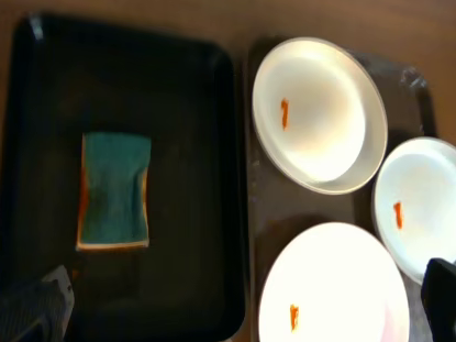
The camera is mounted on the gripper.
To keep the part of the black tray at <102, 77> in the shot while discarding one half, left or right, which half goes?
Answer: Right
Does a leftward nudge carry the green sponge away from the centre or toward the centre of the image?
Answer: Away from the centre
Quick one, camera's view: which side of the green sponge is closer to the gripper, right or left?
Answer: Right
